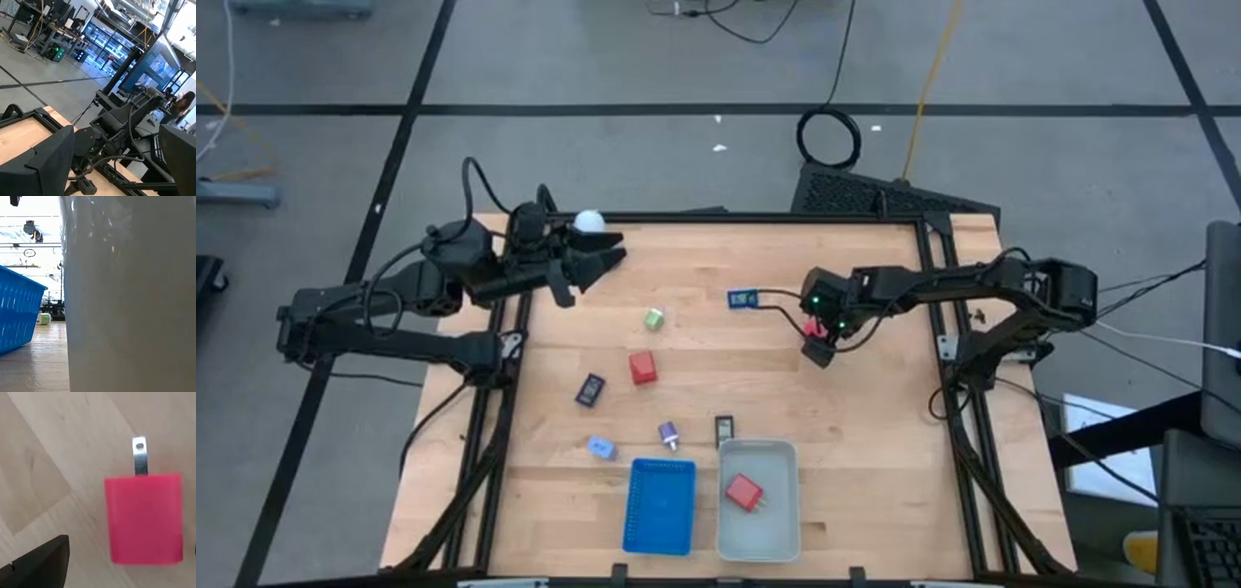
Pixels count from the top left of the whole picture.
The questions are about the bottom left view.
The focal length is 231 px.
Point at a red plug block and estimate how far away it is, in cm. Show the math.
Location: (144, 519)
Endpoints: (106, 501), (182, 499)
Span in the image = sqrt((182 - 106)**2 + (501 - 499)**2) = 76 px
Actual span ~ 3.1 cm
Distance from the camera = focal length * actual span / span in the image = 231 * 3.1 / 76 = 9.4 cm
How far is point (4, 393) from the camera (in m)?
0.14
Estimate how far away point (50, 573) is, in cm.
8.1
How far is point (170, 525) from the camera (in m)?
0.09
